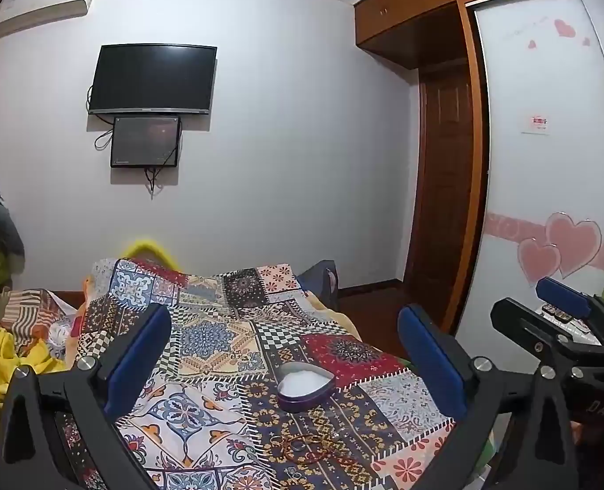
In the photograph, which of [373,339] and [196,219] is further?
[373,339]

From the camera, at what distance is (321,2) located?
1.455 metres

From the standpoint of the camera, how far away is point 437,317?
1.840 meters

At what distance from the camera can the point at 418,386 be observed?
40.1cm

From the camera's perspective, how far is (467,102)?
5.073ft

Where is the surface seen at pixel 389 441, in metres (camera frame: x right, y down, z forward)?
(0.126, 0.276, 0.292)

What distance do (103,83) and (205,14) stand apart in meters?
0.782

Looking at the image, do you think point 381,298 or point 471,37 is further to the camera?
point 381,298

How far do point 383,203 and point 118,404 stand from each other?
2231 millimetres

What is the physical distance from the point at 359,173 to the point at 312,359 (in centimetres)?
168.9

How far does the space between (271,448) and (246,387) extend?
0.147 meters

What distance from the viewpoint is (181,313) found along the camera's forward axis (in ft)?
2.267

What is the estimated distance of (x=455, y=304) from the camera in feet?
3.932

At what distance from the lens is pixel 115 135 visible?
1.113m

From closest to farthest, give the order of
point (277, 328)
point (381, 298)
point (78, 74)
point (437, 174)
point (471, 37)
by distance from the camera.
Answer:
point (277, 328), point (471, 37), point (78, 74), point (437, 174), point (381, 298)

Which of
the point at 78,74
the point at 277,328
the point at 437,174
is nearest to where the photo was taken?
the point at 277,328

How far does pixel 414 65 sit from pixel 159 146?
213.1cm

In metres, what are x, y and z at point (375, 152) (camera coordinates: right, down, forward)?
(0.580, -0.716, 1.980)

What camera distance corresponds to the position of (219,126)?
4.705 ft

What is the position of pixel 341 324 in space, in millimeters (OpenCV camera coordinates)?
(120, 238, 783)

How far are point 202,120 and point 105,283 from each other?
3.662 ft

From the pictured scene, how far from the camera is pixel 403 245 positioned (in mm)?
2337

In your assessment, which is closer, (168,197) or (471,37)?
(471,37)
